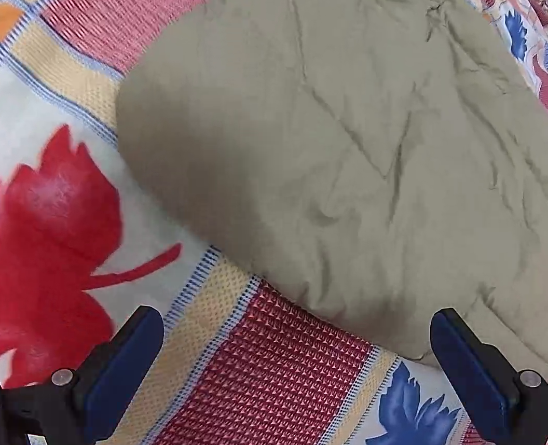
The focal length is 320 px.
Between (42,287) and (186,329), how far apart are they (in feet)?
0.221

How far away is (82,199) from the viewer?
116 millimetres

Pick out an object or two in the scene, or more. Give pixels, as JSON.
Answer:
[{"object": "folded olive-green padded garment", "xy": [370, 121]}]

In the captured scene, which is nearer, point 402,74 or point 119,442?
point 119,442

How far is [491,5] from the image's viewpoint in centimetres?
29.5

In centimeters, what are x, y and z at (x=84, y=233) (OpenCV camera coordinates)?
(-7.8, 0.5, 11.6)

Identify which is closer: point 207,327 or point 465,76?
point 207,327

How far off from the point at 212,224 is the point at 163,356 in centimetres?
6.5

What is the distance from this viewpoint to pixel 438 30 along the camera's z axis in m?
0.181

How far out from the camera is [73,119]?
113 millimetres

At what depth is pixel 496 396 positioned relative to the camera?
2.26 inches

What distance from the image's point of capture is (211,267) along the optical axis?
143 millimetres

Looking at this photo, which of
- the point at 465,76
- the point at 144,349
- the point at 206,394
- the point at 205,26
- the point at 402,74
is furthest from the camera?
the point at 465,76

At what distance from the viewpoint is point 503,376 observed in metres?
0.061

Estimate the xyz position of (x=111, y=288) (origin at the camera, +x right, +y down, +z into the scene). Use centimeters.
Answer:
(-6.9, 2.8, 12.1)

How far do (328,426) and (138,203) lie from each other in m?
0.166

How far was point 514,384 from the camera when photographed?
5.8 cm

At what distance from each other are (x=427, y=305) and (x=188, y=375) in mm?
117
